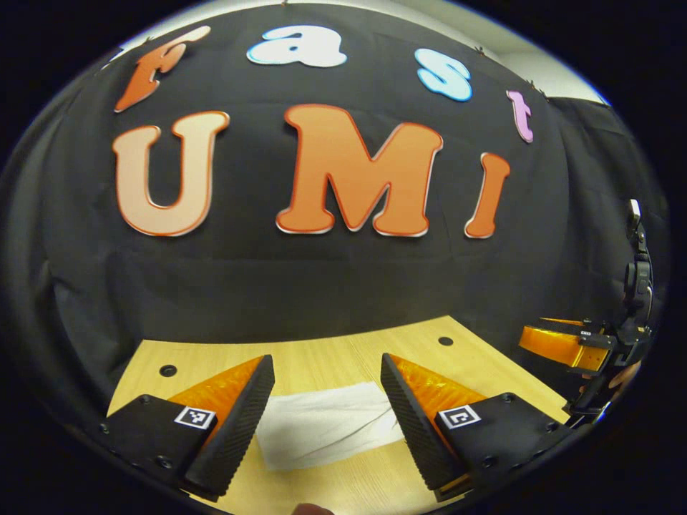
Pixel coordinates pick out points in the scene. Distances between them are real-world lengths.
Input: What's the straight distance from pixel <381, 415> over to pixel <256, 299>?
Output: 16.6 in
Input: Depth-wise, which is further back, pixel <381, 415> or pixel <436, 269>?
Output: Pixel <436, 269>
Input: How much depth separates pixel <418, 400> from pixel <230, 315>?
Output: 16.9 in
Input: Range to pixel <412, 177>?
Output: 18.9 in
